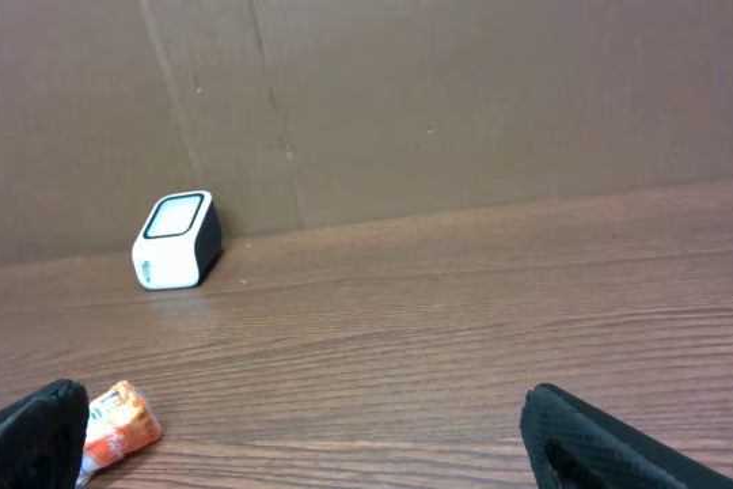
How far off are the gripper fingertips from the orange packet?
(A) 56.6cm
(B) 27.6cm
(B) 27.6cm

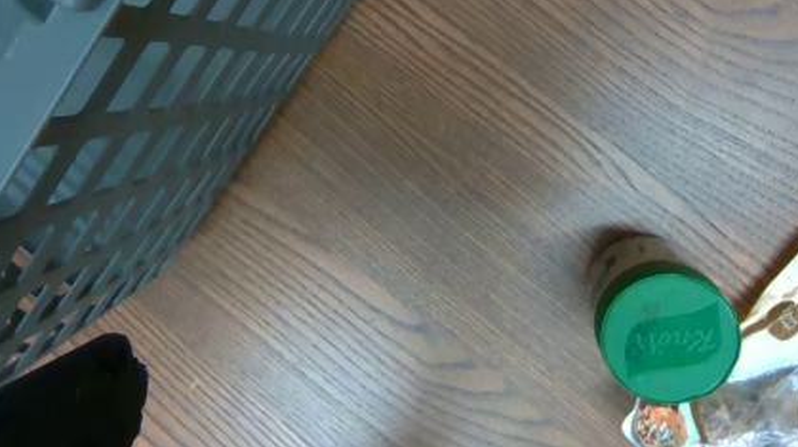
How far off are the gripper fingertips from the grey slatted basket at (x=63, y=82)?
(A) 11.2cm
(B) 19.6cm
(A) 11.2cm

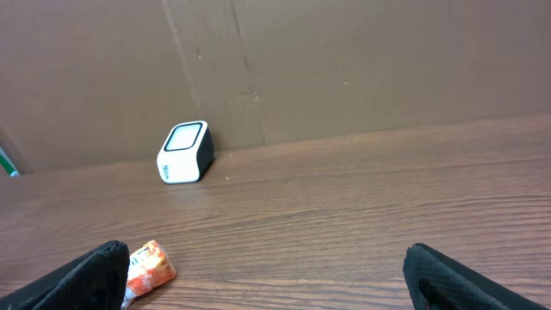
How far off are the gripper fingertips from the orange packet?
(A) 60.0cm
(B) 5.8cm
(C) 12.7cm
(D) 27.6cm
(D) 27.6cm

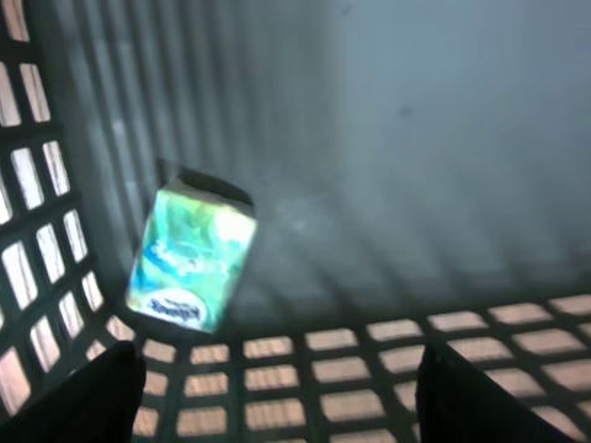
How far off are the gripper fingertips from the green packet?
(A) 37.6cm
(B) 11.7cm
(C) 21.0cm
(B) 11.7cm

